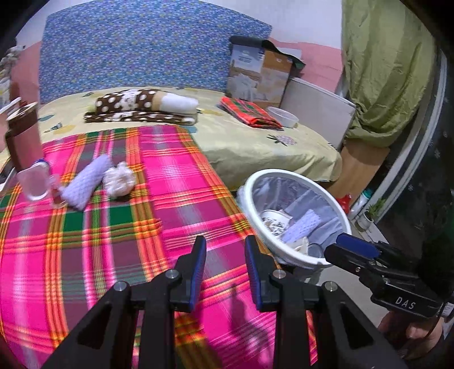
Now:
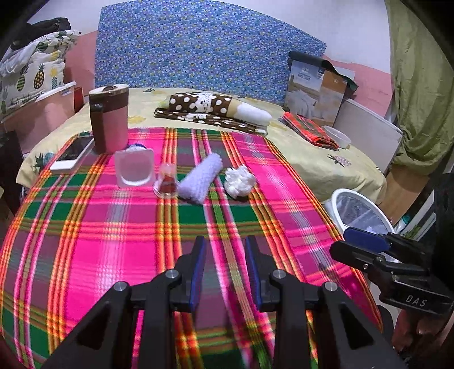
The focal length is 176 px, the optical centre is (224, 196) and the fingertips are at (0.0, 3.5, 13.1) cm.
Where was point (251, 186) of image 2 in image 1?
[125, 184]
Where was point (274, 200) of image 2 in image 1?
[160, 195]
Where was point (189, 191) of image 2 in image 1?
[68, 199]
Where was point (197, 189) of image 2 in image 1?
[74, 196]
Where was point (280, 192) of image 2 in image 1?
[171, 184]
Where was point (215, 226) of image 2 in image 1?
[90, 232]
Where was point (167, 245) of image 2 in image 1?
[52, 254]
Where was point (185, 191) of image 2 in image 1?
[67, 199]
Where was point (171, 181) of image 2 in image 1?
[59, 192]
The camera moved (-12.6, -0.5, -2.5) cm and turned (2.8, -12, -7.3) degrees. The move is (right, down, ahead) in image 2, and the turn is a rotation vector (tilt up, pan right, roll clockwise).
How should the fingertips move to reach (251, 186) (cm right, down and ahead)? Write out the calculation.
Match in image 1: (125, 184)
Lens distortion: too large to triangulate
Depth ≈ 26.3 cm
Right of the camera = (x − centre x) × depth / focal length = (251 − 224) × 26.3 / 176 = 4.0 cm
Down from the camera = (y − centre y) × depth / focal length = (186 − 196) × 26.3 / 176 = -1.5 cm
From the fingertips = (right, down, depth) − fingertips = (4.0, -1.5, 26.3) − (0.0, 3.5, 13.1) = (4.0, -5.0, 13.2) cm
Between the fingers? no
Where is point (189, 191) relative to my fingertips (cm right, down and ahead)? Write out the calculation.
Match in image 1: (68, 199)
Lens distortion: too large to triangulate
Depth ≈ 23.4 cm
Right of the camera ≈ -4.8 cm
Down from the camera ≈ -0.7 cm
From the fingertips = (right, down, depth) − fingertips = (-4.8, -0.7, 23.4) − (0.0, 3.5, 13.1) = (-4.8, -4.2, 10.3) cm
Between the fingers? no
